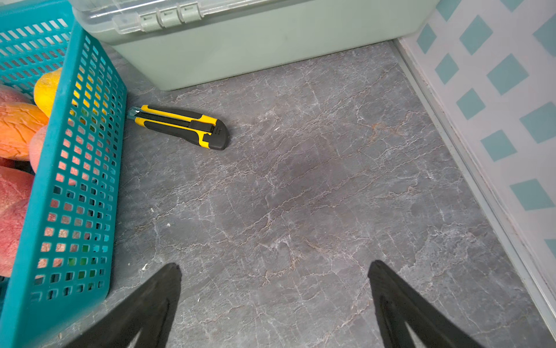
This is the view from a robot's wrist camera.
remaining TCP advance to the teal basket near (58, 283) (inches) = 1.5
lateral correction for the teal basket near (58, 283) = left
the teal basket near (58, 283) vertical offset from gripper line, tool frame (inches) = down 2.4
